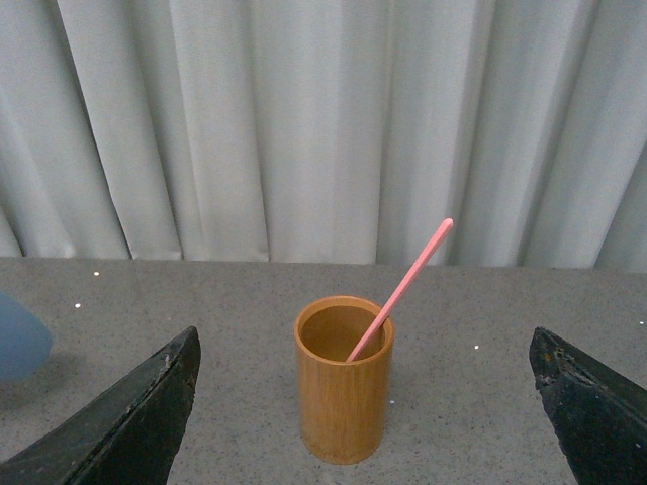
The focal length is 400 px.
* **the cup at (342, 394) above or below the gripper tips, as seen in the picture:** below
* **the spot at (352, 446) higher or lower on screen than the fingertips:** lower
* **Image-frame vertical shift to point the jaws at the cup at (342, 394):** down
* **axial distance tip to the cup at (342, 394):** 136 mm
